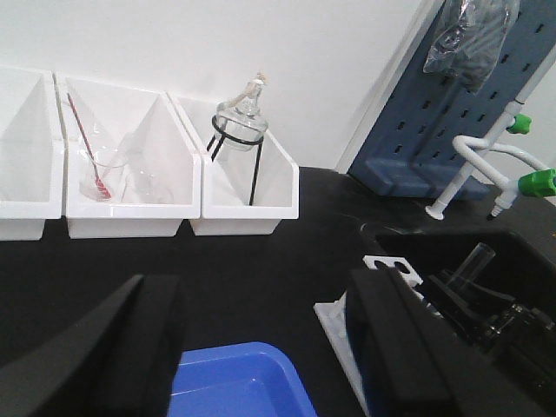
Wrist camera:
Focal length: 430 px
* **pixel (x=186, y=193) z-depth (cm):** 55.0
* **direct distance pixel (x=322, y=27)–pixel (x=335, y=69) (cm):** 9.1
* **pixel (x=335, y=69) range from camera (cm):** 79.1
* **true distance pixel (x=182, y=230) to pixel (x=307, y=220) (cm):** 24.6
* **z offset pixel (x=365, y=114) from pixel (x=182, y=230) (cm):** 30.0
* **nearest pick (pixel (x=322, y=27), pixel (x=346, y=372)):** pixel (x=346, y=372)
